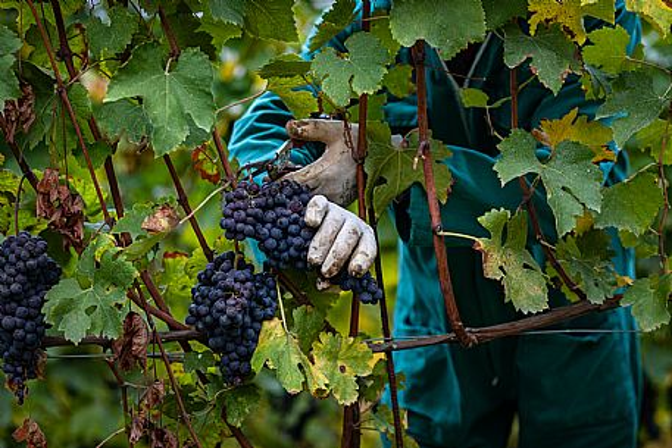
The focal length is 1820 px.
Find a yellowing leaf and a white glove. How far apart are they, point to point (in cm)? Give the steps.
Yellowing leaf: at (512, 260), depth ~ 215.8 cm
White glove: at (331, 160), depth ~ 227.8 cm
Gap in the image plane ~ 24.8 cm
Depth gap = 227.8 - 215.8 = 12.0 cm
Straight-line distance = sqrt(gap in the image plane**2 + depth gap**2) = sqrt(24.8**2 + 12.0**2) = 27.6 cm
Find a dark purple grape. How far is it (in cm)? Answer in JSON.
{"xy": [283, 229], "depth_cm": 210.4}
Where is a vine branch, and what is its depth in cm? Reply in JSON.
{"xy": [433, 199], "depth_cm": 214.8}
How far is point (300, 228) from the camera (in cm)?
211.2
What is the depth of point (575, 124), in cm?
226.4
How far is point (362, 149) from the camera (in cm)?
223.7
